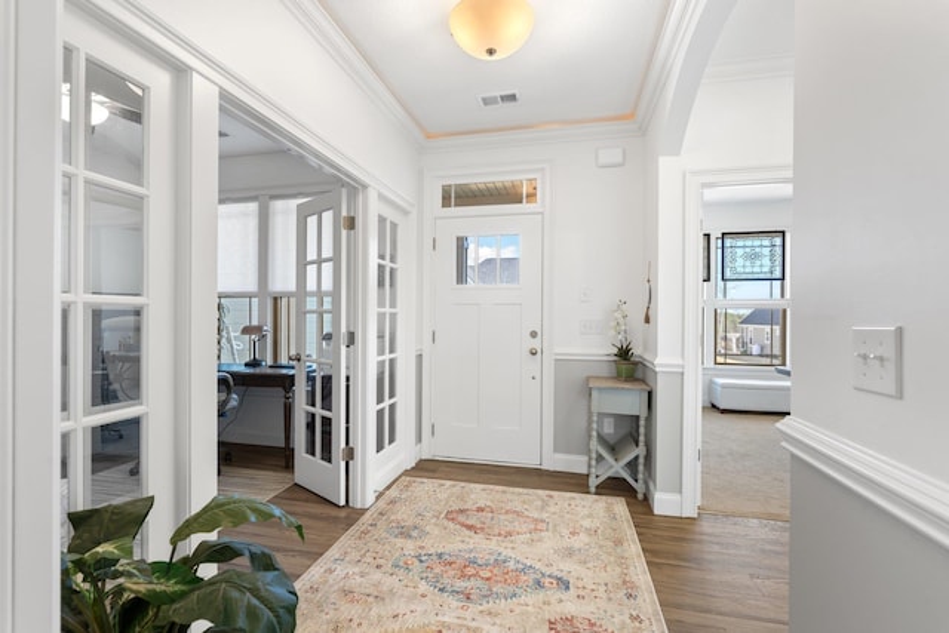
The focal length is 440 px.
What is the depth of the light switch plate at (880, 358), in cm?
73.8
